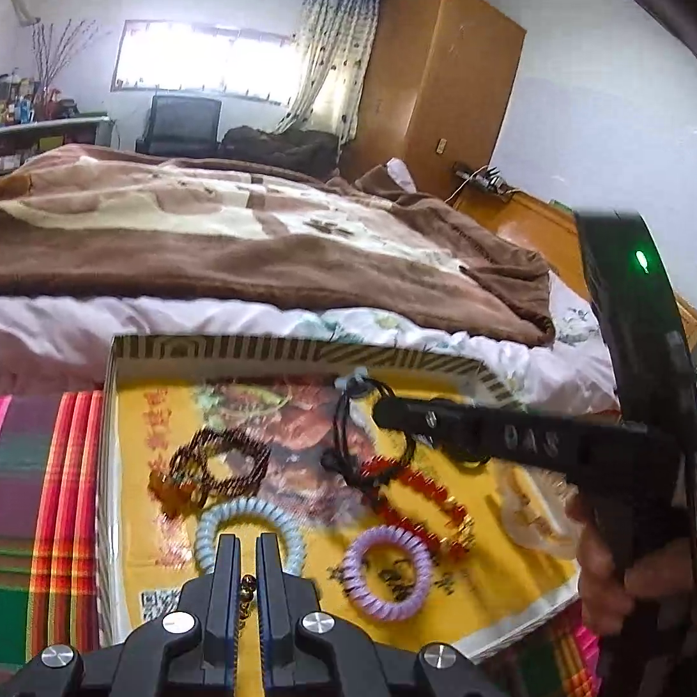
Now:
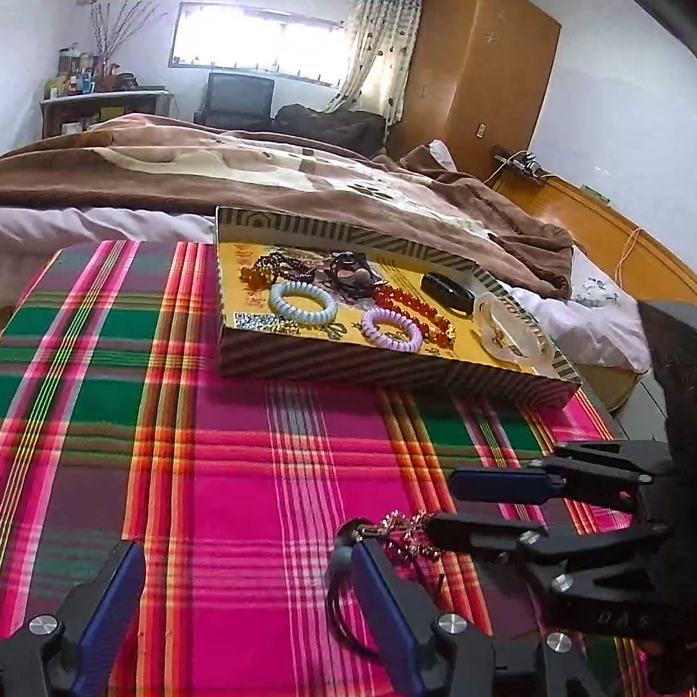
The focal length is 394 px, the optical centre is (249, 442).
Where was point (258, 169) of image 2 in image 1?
[197, 211]
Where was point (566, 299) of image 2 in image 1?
[552, 343]
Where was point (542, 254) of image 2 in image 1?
[519, 286]
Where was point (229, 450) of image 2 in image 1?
out of view
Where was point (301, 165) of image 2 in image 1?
[249, 200]
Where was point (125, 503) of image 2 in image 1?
out of view
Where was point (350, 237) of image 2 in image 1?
[318, 354]
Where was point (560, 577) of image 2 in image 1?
out of view
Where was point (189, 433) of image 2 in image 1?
out of view
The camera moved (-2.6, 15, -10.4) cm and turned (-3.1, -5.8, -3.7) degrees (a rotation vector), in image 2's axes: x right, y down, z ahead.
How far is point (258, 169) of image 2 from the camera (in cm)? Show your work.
In image 1: (197, 211)
Lens distortion: too large to triangulate
Depth by eye: about 81.9 cm
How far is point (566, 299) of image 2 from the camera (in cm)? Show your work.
In image 1: (552, 343)
Lens distortion: too large to triangulate
Depth by eye: about 71.9 cm
